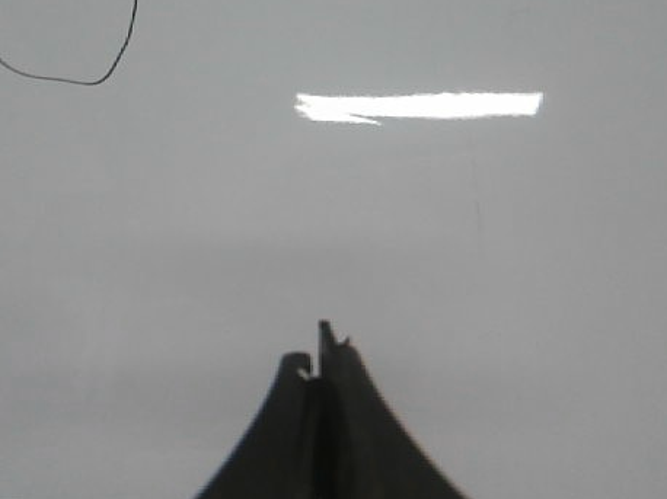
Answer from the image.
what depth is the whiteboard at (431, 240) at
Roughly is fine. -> 0.34 m
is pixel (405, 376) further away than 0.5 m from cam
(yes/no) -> no
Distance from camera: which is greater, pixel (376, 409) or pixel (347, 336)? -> pixel (347, 336)
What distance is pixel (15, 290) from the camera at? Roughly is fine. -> 0.36 m
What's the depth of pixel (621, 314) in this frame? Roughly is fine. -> 0.34 m
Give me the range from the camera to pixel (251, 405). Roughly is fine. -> 0.36 m
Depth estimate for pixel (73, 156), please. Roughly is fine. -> 0.35 m
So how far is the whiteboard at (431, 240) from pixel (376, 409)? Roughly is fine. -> 0.25 m
